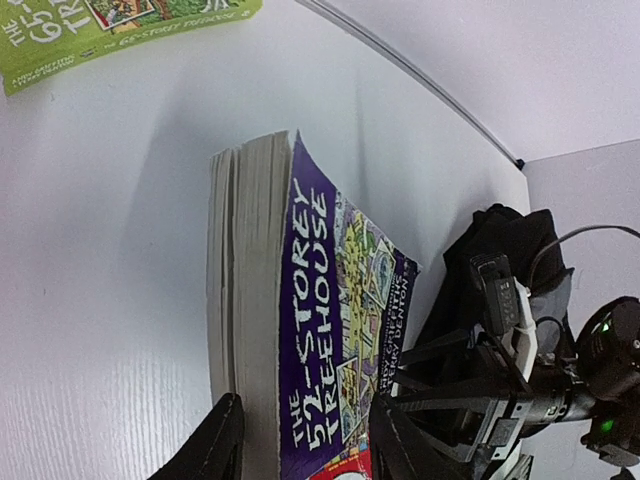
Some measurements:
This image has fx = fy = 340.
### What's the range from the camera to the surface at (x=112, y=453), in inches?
5.7 in.

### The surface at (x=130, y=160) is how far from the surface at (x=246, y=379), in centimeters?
14.8 cm.

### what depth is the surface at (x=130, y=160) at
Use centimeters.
17.6 cm.

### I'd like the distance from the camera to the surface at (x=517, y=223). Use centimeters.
39.7 cm.

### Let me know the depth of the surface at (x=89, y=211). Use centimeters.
15.9 cm.

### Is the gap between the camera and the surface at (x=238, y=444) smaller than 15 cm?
Yep.

